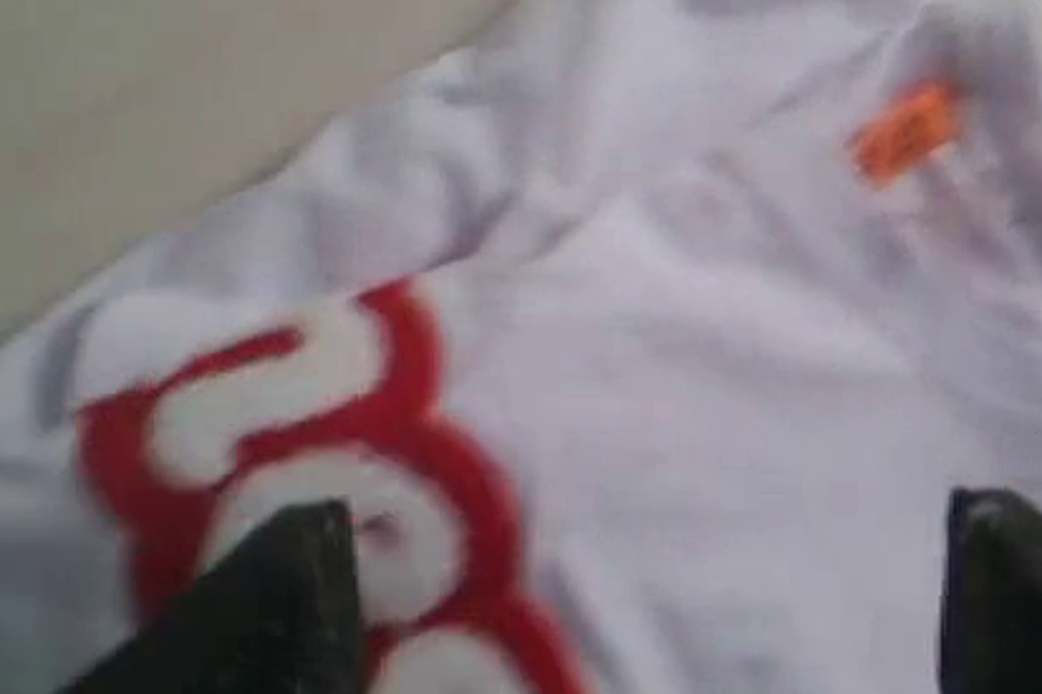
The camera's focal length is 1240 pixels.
Depth estimate for the T-shirt seen at 649,463, please. Round it.
~28 cm
Estimate the small orange neck tag's real width, not how big it looks in the image. Round it.
~2 cm
